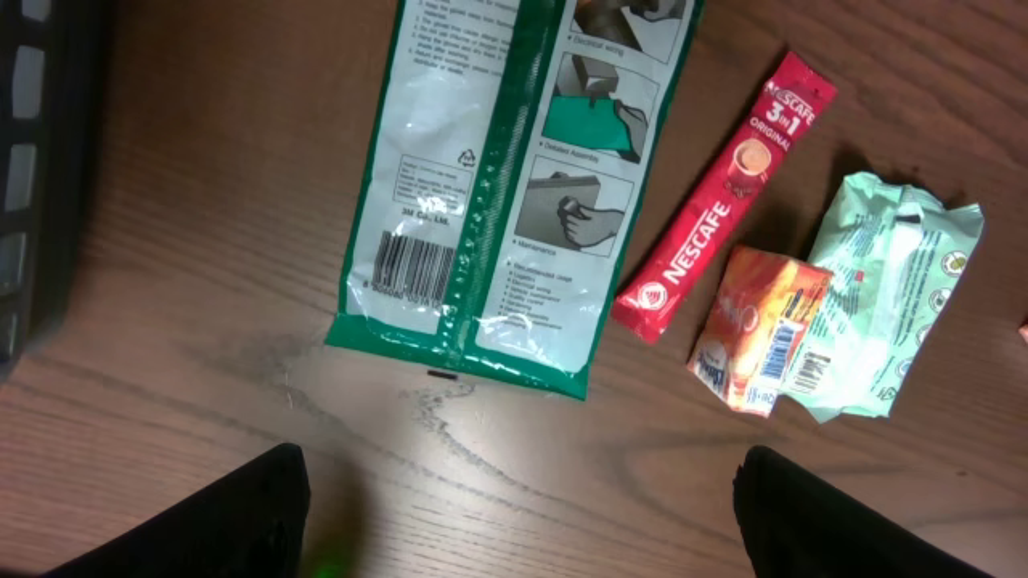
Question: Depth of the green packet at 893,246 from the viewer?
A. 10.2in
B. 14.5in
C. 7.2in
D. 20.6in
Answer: A

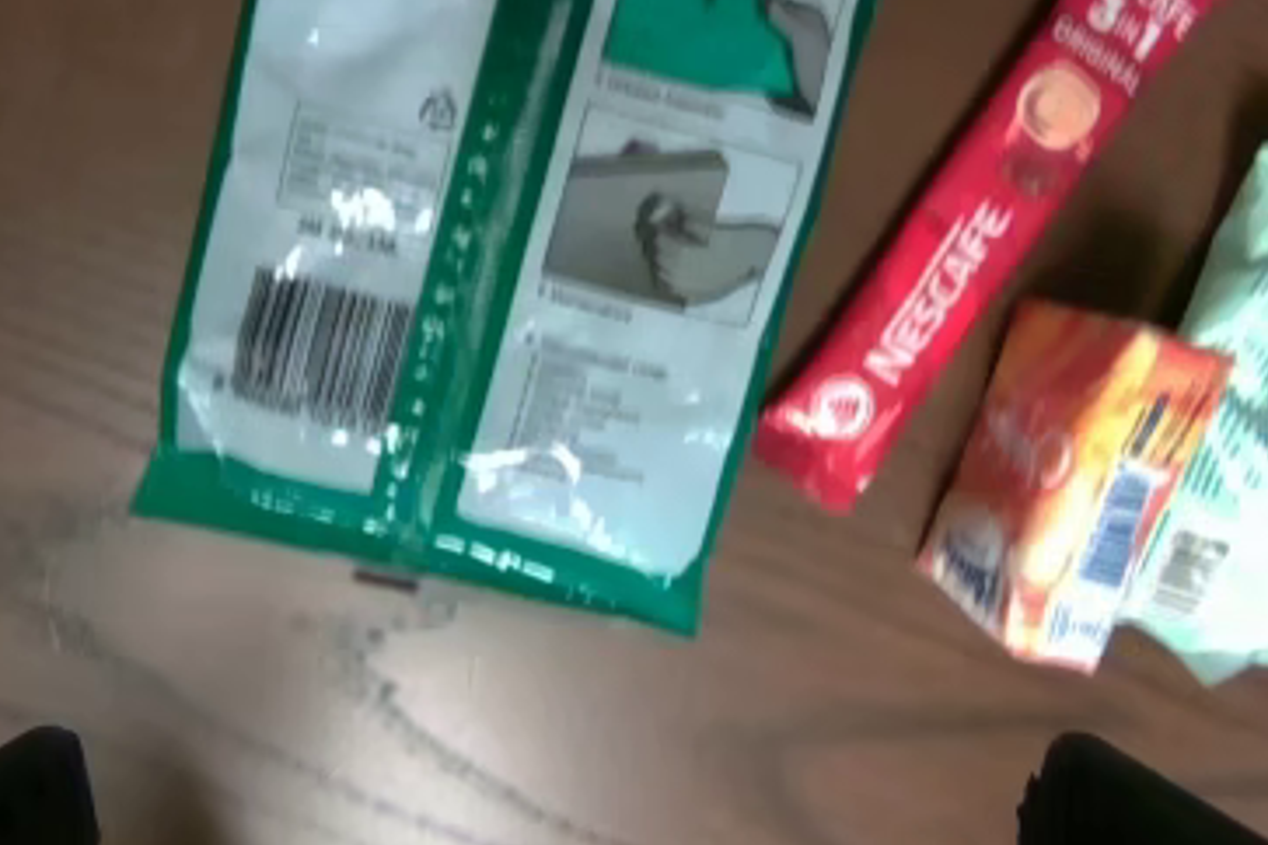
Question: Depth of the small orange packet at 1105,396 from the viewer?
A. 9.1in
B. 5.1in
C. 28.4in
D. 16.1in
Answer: A

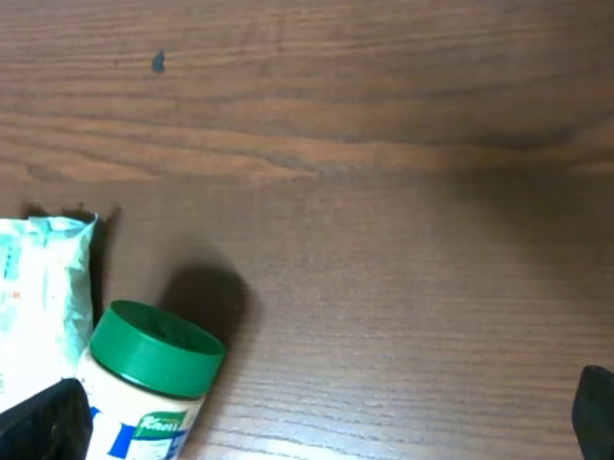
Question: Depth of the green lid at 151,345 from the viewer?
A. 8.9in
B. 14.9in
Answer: A

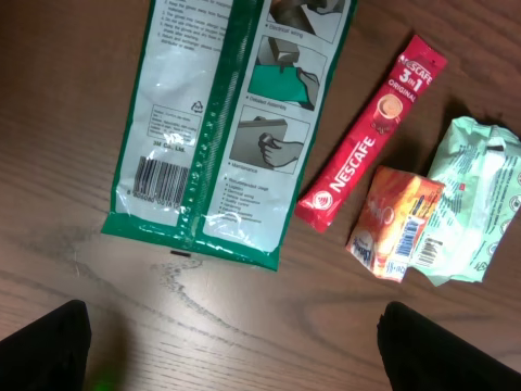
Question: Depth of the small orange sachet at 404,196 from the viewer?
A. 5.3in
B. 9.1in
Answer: B

